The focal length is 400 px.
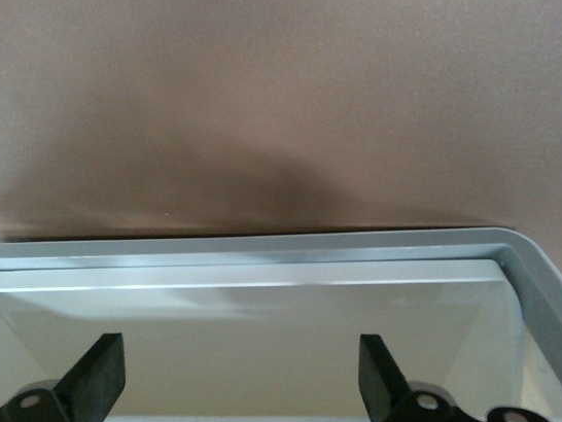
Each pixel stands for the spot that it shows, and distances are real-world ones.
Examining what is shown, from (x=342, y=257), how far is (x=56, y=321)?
0.148 meters

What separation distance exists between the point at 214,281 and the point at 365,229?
7.6cm

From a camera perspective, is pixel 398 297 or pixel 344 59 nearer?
pixel 344 59

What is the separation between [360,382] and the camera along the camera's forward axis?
0.152 meters

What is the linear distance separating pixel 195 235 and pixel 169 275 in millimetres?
25

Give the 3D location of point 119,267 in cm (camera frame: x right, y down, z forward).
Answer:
(-7.7, 2.7, 18.7)

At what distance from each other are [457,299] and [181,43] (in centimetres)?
16.4

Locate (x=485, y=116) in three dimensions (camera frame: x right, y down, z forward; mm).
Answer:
(79, -36, 155)

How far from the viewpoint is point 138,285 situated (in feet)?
0.595

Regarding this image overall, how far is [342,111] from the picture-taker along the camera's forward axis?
155 millimetres

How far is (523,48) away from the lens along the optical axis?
0.139m

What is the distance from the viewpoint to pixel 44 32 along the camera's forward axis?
0.137 meters

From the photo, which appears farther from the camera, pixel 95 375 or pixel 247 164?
pixel 247 164

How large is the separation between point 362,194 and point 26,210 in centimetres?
16.2

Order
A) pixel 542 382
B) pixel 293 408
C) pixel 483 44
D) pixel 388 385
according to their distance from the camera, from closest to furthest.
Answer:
pixel 388 385
pixel 483 44
pixel 542 382
pixel 293 408

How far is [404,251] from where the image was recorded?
0.184m

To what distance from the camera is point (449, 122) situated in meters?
0.157

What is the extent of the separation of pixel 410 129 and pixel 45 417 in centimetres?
15.1

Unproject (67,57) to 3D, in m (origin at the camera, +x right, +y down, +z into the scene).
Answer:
(-0.079, -0.057, 0.142)

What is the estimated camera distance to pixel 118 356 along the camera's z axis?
0.475 feet

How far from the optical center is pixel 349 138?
162 mm

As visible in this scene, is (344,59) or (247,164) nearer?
(344,59)

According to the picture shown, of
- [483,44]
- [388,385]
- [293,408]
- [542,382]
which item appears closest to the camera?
[388,385]
